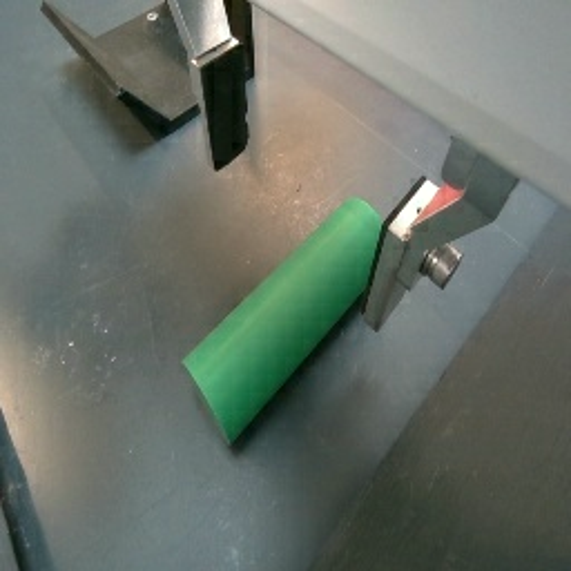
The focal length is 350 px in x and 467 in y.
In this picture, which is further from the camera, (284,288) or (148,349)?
(148,349)

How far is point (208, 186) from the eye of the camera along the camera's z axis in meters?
0.219

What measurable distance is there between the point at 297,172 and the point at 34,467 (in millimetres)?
178

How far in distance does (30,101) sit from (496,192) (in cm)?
31.5

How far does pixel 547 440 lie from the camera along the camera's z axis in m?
0.104

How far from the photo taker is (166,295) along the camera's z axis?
0.602 ft

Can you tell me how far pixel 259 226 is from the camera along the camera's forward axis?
20.3cm

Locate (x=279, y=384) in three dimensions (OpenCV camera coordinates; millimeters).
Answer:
(0, 31, 145)

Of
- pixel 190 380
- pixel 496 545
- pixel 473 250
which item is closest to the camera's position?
pixel 496 545

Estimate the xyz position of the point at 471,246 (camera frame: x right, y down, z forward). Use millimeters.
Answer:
(108, -16, 194)

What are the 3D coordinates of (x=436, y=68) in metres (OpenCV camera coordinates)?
(0.030, -0.031, 0.065)

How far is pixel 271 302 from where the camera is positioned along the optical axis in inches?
5.64

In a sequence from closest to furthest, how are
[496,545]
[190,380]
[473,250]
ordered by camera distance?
[496,545] < [190,380] < [473,250]

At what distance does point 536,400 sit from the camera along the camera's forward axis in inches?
4.55

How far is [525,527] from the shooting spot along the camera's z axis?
0.091m

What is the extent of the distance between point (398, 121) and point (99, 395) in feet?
0.736

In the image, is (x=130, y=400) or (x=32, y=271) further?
(x=32, y=271)

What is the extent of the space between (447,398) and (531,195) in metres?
0.134

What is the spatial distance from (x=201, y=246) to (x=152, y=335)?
0.047 metres

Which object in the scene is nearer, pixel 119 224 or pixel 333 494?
pixel 333 494

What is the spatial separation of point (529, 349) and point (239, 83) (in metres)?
0.147

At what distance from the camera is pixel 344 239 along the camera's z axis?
0.157 m

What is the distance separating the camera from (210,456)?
14.8cm
